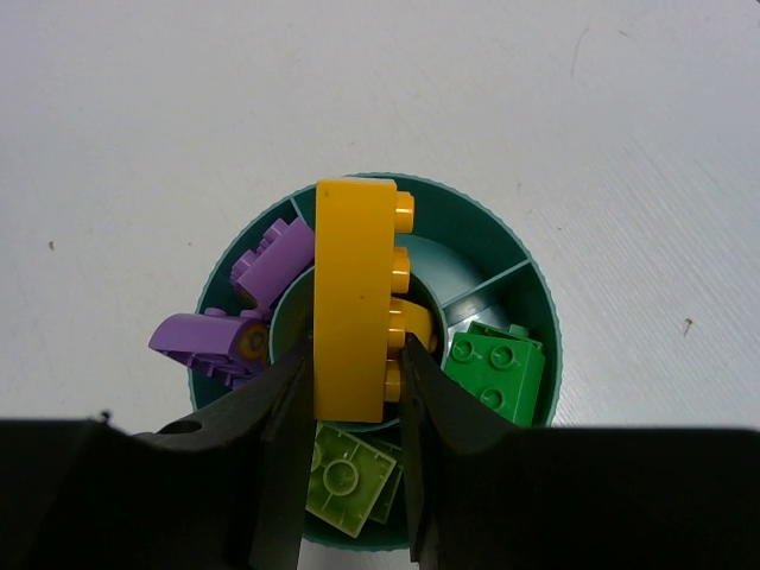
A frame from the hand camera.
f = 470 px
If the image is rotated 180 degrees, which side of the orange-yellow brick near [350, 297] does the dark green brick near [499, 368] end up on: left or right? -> left
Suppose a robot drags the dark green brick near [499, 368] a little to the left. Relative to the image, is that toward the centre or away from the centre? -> toward the centre
